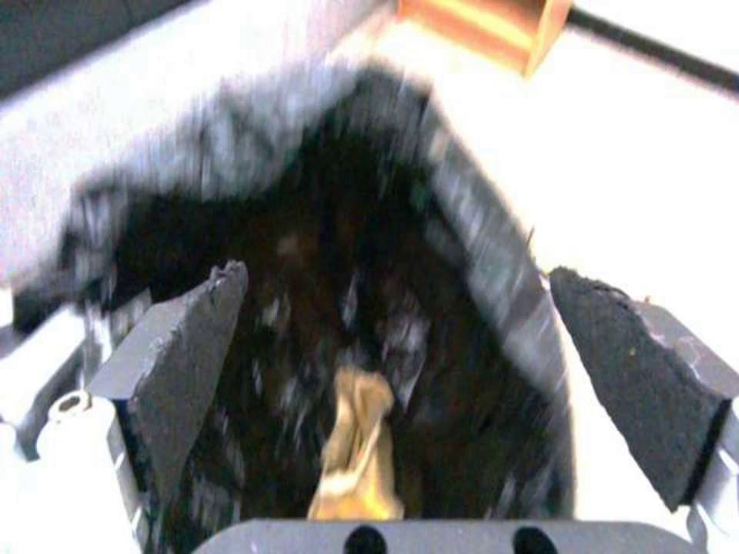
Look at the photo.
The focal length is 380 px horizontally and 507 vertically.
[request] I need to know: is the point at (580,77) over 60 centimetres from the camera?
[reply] Yep.
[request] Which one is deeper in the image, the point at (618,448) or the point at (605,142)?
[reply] The point at (605,142).
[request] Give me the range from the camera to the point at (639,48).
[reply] Approx. 102.1 centimetres.
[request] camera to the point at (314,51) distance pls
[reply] Approx. 89.7 centimetres.
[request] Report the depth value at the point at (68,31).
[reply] Approx. 52.7 centimetres.
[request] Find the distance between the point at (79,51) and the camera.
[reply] Approx. 54.6 centimetres.
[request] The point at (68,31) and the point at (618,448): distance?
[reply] Approx. 89.5 centimetres.
